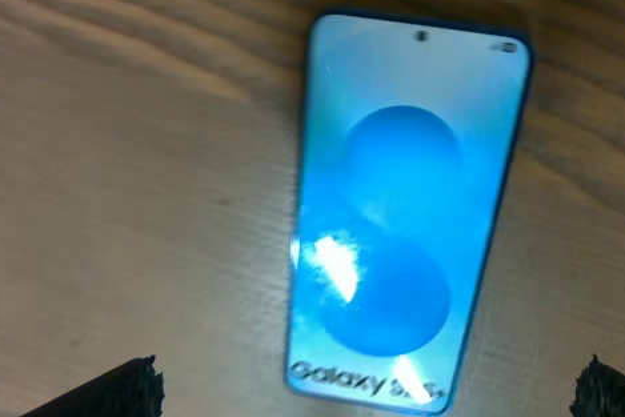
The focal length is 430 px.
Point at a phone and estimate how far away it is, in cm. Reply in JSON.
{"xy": [416, 83], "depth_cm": 14.5}
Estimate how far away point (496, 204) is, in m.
0.16
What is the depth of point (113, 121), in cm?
16.6
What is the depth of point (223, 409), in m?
0.21
